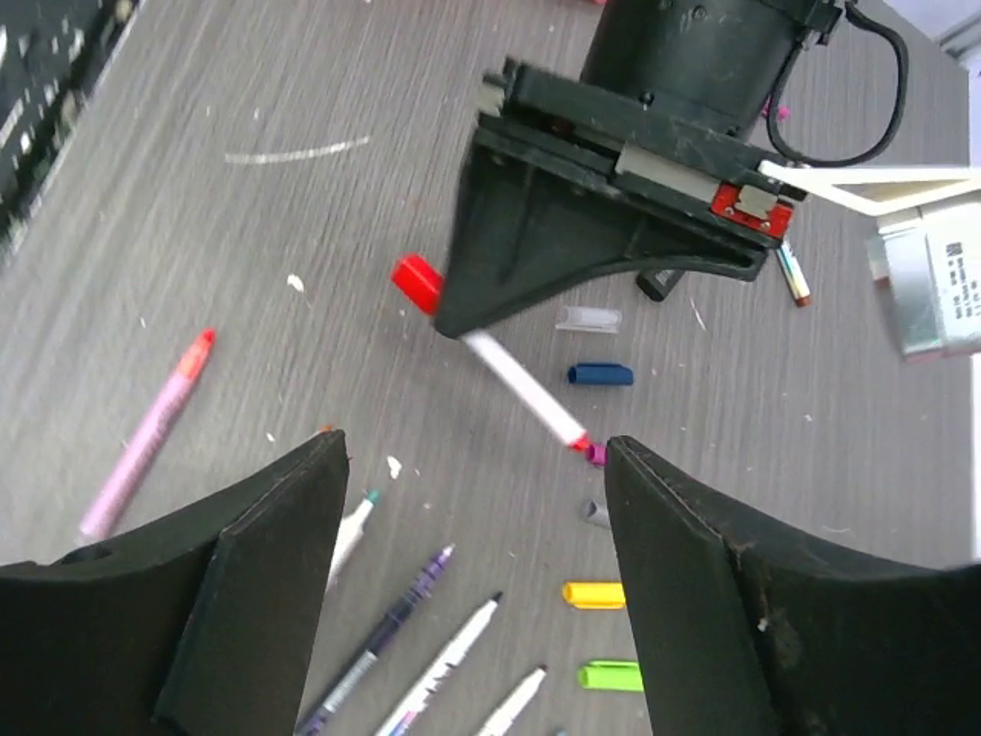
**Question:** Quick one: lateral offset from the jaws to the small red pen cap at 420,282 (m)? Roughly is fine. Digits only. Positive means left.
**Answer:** 0.02

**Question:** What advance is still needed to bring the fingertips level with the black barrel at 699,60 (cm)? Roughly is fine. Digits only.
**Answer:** 9

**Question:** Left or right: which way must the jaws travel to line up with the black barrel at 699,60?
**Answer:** right

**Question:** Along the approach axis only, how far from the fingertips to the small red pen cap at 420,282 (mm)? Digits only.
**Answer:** 102

